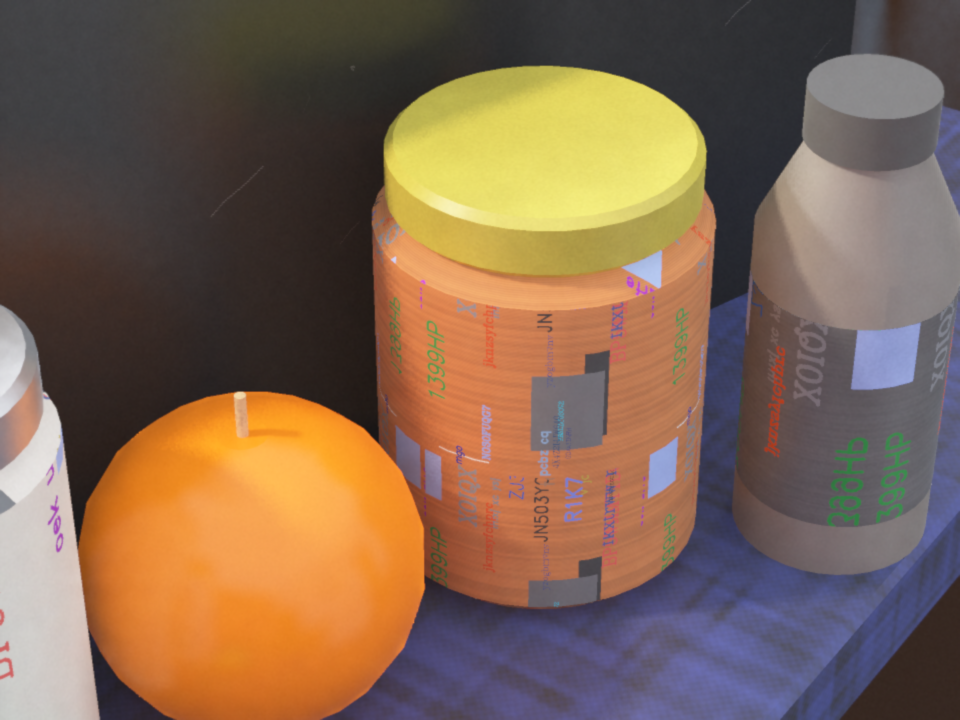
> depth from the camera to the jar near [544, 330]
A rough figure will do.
0.50 m
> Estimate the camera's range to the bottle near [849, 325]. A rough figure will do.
0.52 m
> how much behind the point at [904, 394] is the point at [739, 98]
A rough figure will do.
0.09 m
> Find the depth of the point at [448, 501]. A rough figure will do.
0.53 m
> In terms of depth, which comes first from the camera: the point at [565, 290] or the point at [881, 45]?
the point at [565, 290]
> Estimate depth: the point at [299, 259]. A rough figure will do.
0.55 m
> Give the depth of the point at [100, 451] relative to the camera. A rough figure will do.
0.54 m
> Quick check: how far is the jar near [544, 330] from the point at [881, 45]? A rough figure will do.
1.69 m
